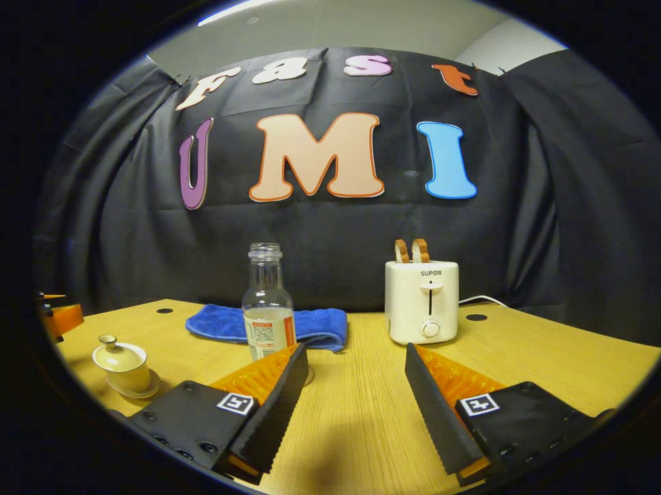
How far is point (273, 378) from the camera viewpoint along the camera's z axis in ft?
0.298

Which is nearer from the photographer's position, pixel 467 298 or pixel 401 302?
pixel 401 302

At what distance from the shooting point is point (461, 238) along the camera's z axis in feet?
1.746

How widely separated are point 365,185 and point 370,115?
0.895 ft

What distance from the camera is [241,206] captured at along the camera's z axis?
1.927ft

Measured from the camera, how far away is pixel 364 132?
1.814 feet

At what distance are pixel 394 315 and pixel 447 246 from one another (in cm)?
31.2

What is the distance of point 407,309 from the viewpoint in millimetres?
334

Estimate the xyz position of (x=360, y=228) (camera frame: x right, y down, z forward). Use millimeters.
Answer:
(77, -56, 563)

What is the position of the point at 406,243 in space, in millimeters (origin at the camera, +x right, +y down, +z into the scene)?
(200, -12, 555)

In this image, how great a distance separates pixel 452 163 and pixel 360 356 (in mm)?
616

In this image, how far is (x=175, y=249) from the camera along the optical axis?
2.010ft

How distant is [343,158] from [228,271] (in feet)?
1.624

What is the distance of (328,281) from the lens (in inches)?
23.00

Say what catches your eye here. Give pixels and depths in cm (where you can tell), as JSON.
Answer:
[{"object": "water bottle", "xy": [268, 302]}, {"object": "lidded teacup", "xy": [123, 364]}, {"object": "blue towel", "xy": [321, 328], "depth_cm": 37.7}, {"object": "white toaster", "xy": [422, 301], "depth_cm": 32.4}]

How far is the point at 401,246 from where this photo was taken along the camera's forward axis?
1.378ft

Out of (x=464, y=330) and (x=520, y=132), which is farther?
(x=520, y=132)

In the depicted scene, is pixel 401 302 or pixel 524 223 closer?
pixel 401 302
